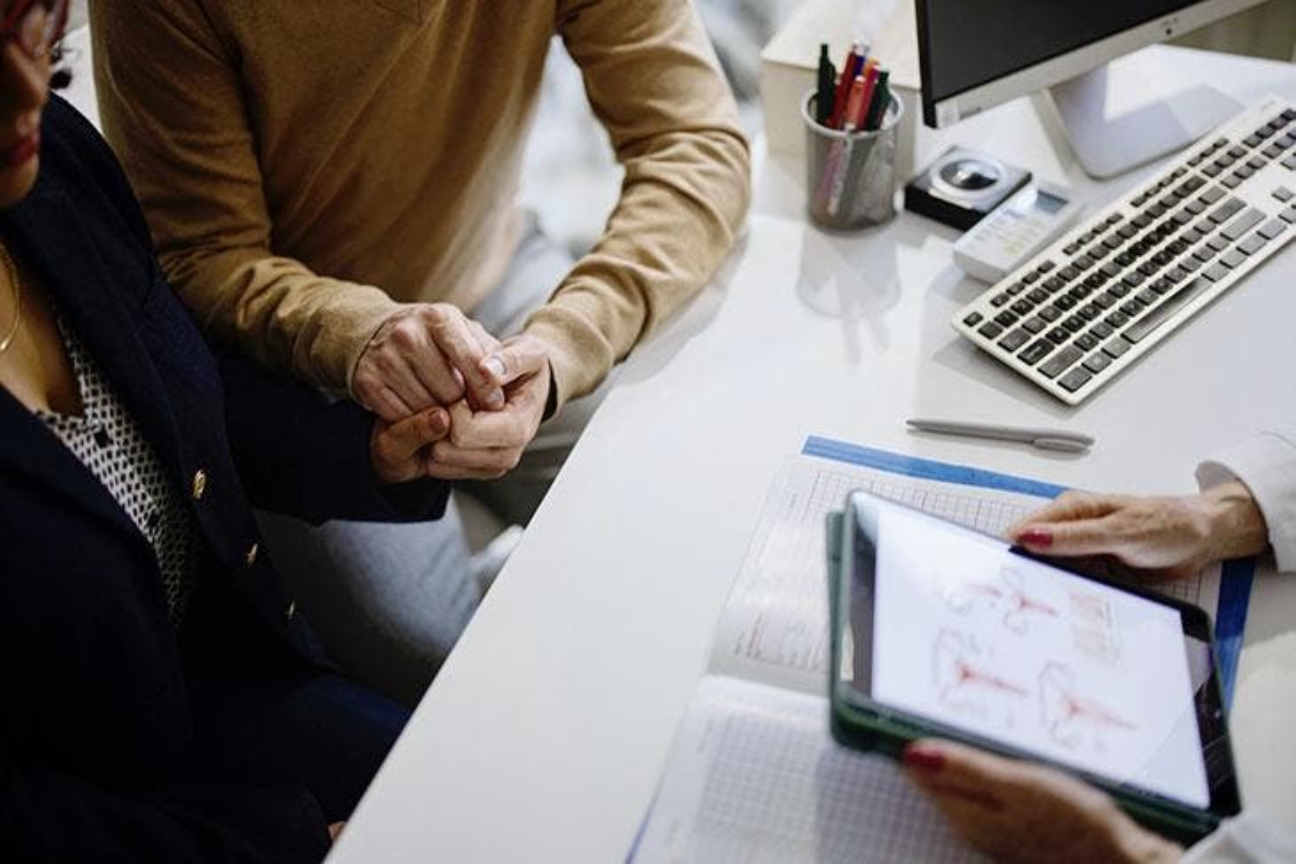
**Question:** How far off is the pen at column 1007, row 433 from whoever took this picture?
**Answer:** 1.35 m

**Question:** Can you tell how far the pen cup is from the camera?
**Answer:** 1.50 m

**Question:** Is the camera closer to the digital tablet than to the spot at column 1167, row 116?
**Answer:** Yes

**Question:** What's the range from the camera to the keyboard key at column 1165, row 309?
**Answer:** 1.41 m

